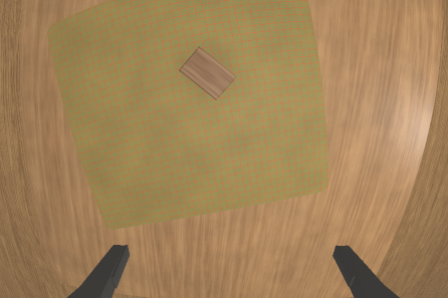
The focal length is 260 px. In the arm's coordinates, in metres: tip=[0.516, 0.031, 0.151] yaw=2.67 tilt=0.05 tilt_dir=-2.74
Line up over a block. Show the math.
Block: at (207, 73)
Where the gripper would land: (217, 139)
Error right in the image ≈ -0.014 m
Error up in the image ≈ 0.088 m
Image right, in the arm's axes = (cos(yaw), sin(yaw)) = (cos(2.67), sin(2.67)) = (-0.891, 0.454)
Image up, in the arm's axes = (-sin(yaw), cos(yaw)) = (-0.454, -0.891)
Move = error right × image right + error up × image up = -0.014 × (-0.891, 0.454) + 0.088 × (-0.454, -0.891) = (-0.027, -0.085) m
New position = tip + move = (0.516, 0.031) + (-0.027, -0.085) = (0.489, -0.054) m
Length of the move = √((-0.027)² + (-0.085)²) = 0.089 m
Lined up before moving (within 0.02 m)? 0.089 ≥ 0.02, so no
